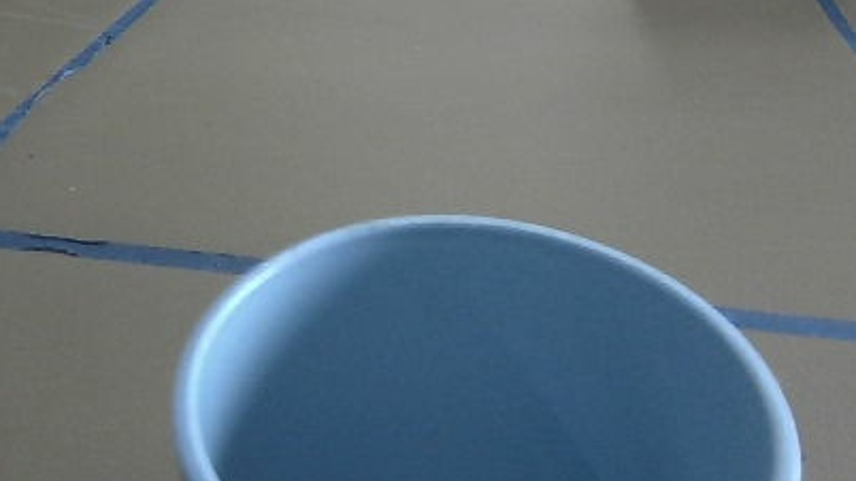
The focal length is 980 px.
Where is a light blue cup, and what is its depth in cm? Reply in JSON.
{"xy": [454, 420], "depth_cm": 17.5}
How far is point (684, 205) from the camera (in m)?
0.39
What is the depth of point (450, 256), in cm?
16.3
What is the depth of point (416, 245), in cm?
16.1
